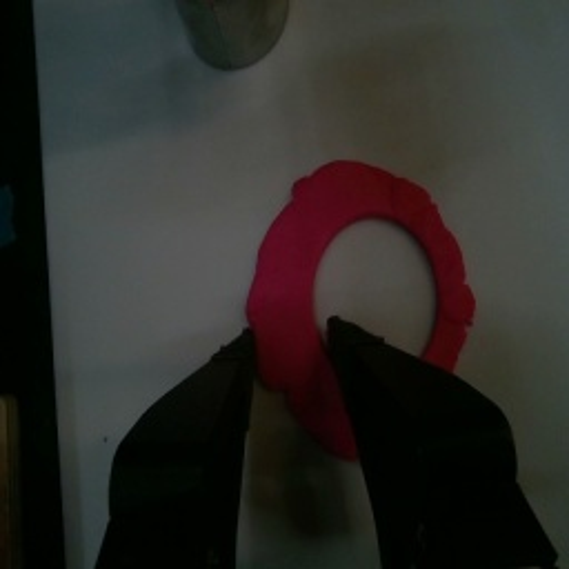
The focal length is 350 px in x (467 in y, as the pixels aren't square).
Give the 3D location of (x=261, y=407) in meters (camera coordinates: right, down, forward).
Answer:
(-0.011, 0.037, 0.145)

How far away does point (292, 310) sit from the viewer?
0.479 feet

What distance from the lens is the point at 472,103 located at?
155mm

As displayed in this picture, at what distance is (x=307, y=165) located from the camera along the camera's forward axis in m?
0.16

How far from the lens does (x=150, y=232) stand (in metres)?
0.16

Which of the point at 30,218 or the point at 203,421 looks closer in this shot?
the point at 203,421

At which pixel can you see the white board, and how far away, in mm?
[134,201], 166 mm

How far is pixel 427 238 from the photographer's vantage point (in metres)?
0.15

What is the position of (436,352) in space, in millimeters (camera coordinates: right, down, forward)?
(61, 19, 140)

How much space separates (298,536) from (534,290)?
12.2 centimetres

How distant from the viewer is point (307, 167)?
0.525 feet

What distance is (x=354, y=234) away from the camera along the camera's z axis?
5.99 inches

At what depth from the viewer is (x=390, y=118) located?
0.16 meters

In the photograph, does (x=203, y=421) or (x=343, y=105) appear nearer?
(x=203, y=421)

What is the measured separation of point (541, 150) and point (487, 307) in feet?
0.19

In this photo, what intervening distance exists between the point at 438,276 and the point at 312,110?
81 millimetres

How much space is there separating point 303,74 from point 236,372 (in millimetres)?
115
